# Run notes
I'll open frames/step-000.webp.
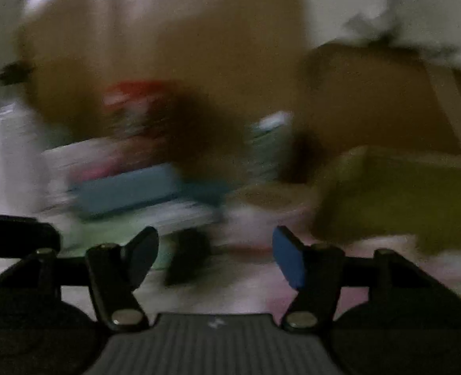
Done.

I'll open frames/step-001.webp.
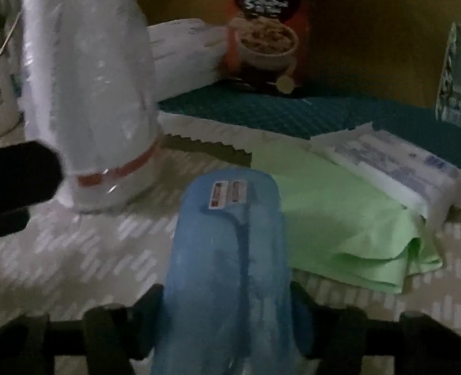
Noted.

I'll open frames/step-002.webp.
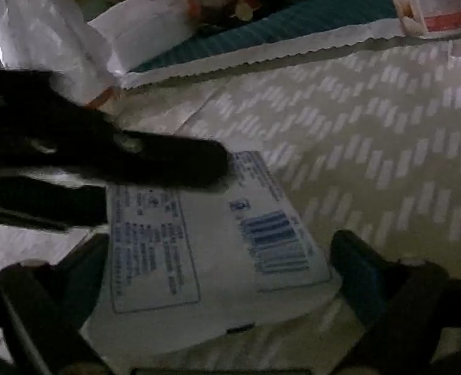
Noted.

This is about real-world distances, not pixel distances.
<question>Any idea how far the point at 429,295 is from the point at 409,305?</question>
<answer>0.6 centimeters</answer>
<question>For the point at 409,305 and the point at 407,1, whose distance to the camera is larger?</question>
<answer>the point at 407,1</answer>
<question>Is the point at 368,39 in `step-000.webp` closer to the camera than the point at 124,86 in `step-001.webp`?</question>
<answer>nope</answer>
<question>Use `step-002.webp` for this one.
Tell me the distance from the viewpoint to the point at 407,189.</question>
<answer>16.8 centimeters</answer>
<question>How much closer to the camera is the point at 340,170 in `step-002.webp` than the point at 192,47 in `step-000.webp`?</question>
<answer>27.8 centimeters</answer>
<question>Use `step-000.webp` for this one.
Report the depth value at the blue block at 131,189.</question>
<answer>37.4 centimeters</answer>
